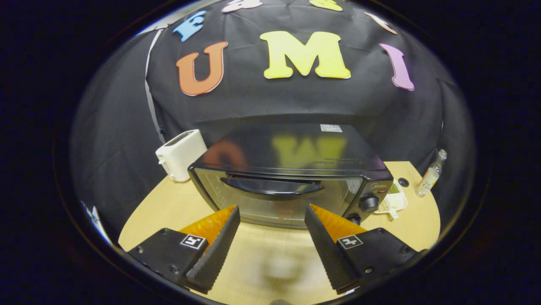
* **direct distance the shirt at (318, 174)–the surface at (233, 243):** shirt not visible
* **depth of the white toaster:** 42 cm
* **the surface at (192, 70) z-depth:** 45 cm
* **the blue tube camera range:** not in this picture
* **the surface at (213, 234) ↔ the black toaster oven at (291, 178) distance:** 11 cm
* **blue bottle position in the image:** not in the image
